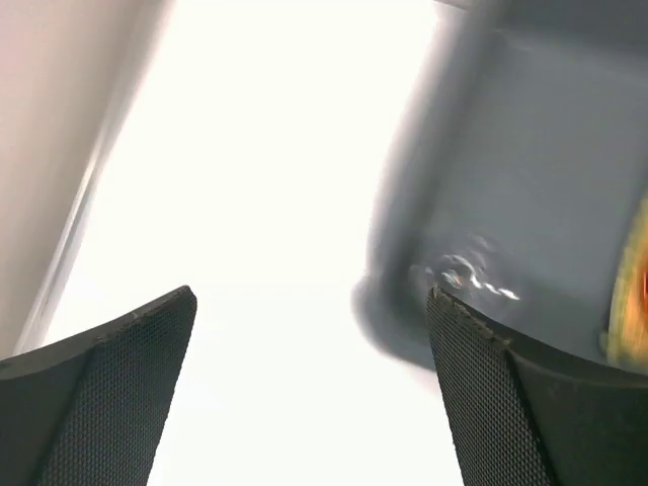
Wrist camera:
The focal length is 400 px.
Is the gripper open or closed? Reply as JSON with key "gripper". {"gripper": "open"}
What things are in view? Dark grey bin, shiny clear item, yellow and red item, white surface, black gripper fingers
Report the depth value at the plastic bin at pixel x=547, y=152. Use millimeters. 418
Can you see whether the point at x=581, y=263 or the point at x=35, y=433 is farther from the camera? point at x=581, y=263
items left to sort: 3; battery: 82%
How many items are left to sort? There are 3 items left to sort.
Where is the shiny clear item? The shiny clear item is inside the dark grey bin.
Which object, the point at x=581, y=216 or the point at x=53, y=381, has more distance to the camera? point at x=581, y=216
